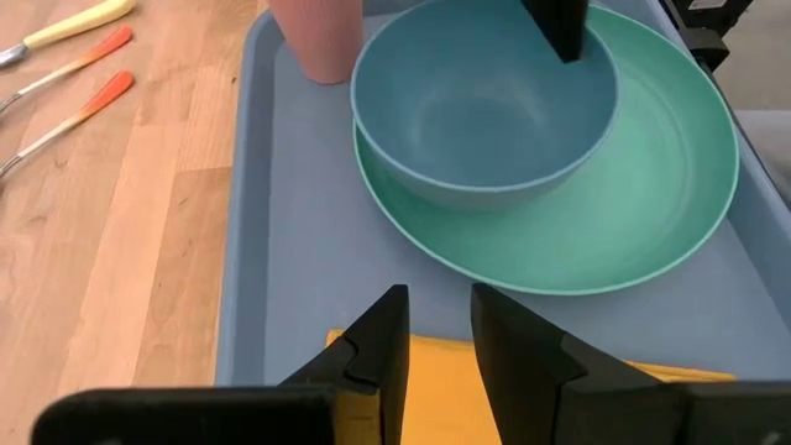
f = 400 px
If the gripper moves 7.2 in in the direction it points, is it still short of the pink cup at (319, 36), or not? yes
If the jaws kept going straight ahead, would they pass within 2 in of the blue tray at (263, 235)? no
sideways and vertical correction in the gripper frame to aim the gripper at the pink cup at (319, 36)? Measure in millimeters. left 71 mm and up 88 mm
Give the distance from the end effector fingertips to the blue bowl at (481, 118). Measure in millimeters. approx. 211 mm
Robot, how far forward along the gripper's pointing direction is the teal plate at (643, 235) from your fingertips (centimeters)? approx. 14.7 cm
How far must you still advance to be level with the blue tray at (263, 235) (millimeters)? approx. 162 mm
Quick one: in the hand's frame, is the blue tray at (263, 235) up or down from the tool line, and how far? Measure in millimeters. down 45 mm
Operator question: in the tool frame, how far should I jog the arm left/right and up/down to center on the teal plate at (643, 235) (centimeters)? right 15.0 cm and down 3.9 cm
